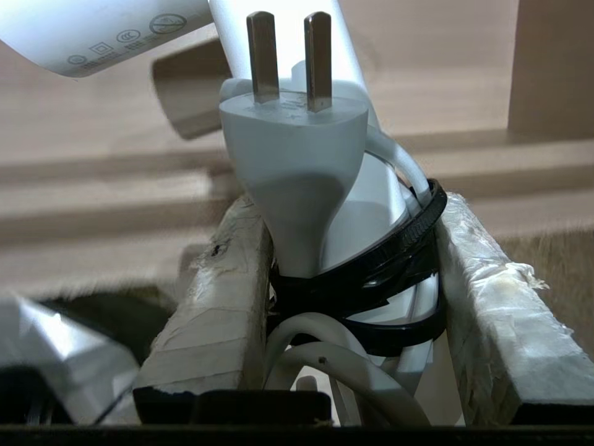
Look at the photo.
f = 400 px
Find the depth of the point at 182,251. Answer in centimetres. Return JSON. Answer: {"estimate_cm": 24}
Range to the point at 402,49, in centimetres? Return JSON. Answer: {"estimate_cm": 35}
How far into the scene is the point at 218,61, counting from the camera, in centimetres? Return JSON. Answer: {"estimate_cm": 34}
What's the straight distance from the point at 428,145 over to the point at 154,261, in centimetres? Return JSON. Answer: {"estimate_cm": 27}
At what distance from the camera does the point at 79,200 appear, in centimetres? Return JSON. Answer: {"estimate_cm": 35}
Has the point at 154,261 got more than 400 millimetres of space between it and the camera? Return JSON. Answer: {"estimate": false}
